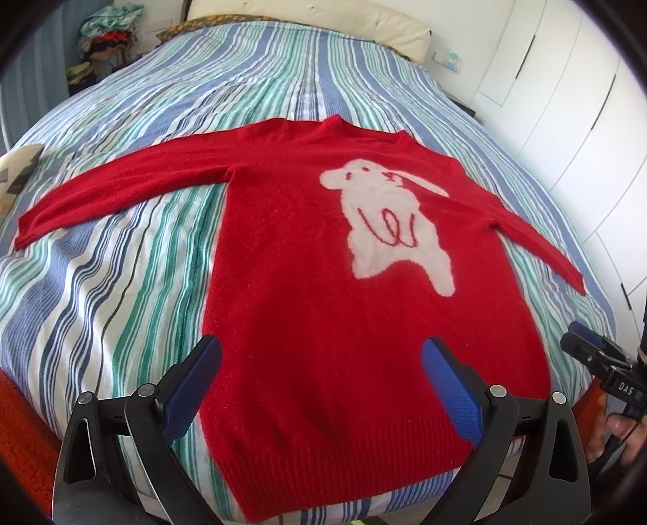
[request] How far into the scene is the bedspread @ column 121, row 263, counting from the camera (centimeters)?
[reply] Its depth is about 16.8 centimeters.
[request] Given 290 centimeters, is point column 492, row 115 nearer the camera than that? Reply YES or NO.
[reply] YES
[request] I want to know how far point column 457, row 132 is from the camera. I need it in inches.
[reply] 23.3 inches from the camera.
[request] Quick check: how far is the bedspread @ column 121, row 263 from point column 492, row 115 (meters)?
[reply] Around 2.301 meters, point to point.
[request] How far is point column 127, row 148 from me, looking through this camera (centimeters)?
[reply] Depth: 26.2 centimeters.
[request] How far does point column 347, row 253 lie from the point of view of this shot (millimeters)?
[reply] It's roughly 221 millimeters from the lens.
